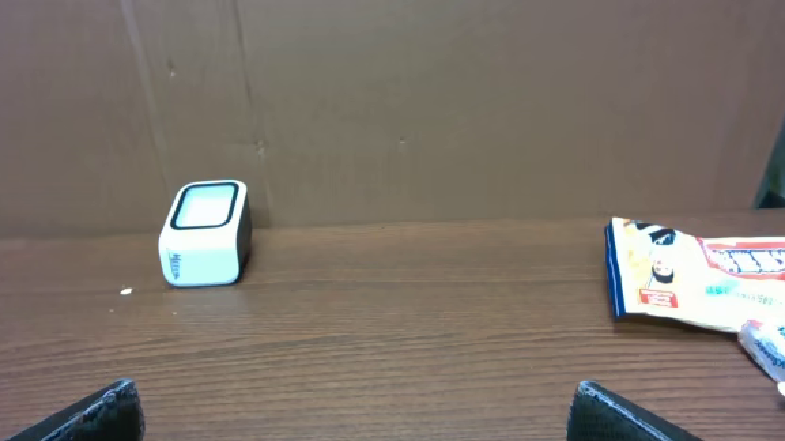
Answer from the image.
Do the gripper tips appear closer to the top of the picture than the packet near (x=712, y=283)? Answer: No.
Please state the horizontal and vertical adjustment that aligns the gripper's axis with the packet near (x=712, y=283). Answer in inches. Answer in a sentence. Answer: The alignment correction needed for the packet near (x=712, y=283) in the tool frame is 12.1 inches right and 4.6 inches down.
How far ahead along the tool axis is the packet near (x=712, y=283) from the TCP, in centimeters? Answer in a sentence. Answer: To be level with the packet near (x=712, y=283), the gripper must still advance 25.7 centimeters.
